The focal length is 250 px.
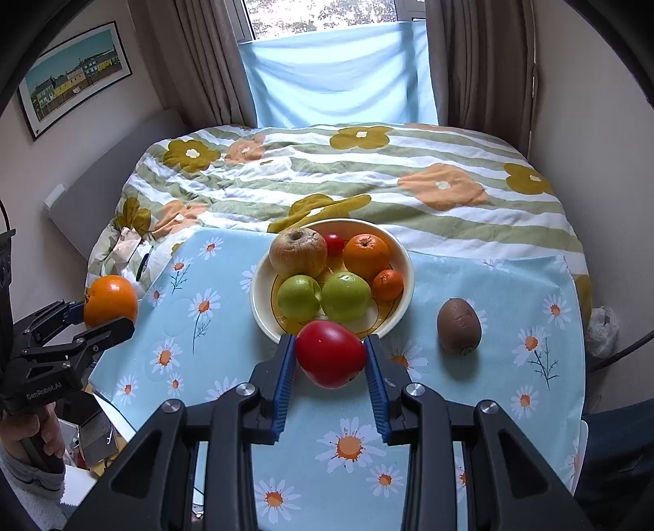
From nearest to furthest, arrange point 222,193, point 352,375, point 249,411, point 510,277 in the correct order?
1. point 249,411
2. point 352,375
3. point 510,277
4. point 222,193

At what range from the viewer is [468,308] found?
242 millimetres

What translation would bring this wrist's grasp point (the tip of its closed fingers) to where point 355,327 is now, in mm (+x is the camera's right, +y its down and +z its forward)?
(30, 19, 152)

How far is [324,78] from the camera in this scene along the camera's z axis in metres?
1.113

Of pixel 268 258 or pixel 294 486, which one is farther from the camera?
pixel 268 258

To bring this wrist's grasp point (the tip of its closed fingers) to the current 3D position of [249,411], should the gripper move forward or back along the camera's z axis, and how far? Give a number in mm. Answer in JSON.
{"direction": "back", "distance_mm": 62}

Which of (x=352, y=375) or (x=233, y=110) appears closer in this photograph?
(x=352, y=375)

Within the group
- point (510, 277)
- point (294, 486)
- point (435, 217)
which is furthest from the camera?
point (435, 217)

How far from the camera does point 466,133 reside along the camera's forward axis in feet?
2.960

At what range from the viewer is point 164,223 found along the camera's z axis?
85.2cm

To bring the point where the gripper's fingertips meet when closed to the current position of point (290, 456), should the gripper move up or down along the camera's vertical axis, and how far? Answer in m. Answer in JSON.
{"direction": "down", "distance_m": 0.147}

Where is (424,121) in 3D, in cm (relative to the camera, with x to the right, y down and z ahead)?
(57.9, -94.3, 120.4)

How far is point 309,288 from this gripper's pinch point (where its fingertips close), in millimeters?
144

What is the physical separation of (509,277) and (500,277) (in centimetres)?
1.7

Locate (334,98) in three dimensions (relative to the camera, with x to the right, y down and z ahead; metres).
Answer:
(0.041, -1.070, 1.208)

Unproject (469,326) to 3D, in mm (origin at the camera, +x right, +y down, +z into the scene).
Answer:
(146, 49, 227)

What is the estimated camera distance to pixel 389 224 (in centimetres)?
63.3

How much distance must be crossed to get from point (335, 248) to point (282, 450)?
0.852 ft

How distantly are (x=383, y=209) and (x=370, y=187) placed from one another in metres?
0.156

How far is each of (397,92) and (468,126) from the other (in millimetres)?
446

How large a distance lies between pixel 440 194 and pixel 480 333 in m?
0.558

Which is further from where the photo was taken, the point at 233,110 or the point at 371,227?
the point at 233,110

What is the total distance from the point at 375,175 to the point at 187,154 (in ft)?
3.147

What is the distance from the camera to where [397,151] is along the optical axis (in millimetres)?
847

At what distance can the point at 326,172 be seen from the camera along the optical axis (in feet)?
2.793

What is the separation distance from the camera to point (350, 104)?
1221mm

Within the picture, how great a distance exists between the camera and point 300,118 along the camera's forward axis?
1353 millimetres
